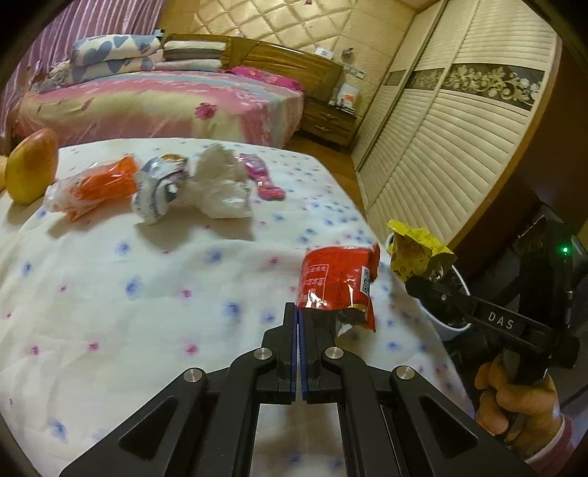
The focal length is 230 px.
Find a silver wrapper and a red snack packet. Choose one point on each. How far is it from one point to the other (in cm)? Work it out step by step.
Silver wrapper: pixel (158, 189), depth ≈ 14.3 cm
Red snack packet: pixel (336, 283), depth ≈ 12.6 cm
Offset in the image plane ≈ 14.3 cm
Depth offset = 14.3 - 12.6 = 1.7 cm
Straight-line distance = sqrt(offset in the image plane^2 + depth offset^2) = sqrt(14.3^2 + 1.7^2) = 14.4 cm
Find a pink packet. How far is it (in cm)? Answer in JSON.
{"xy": [263, 178], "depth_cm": 28.0}
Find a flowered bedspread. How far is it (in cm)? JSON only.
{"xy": [110, 294], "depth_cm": 11.9}
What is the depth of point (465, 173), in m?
0.590
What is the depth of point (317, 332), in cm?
9.3
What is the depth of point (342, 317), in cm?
11.7
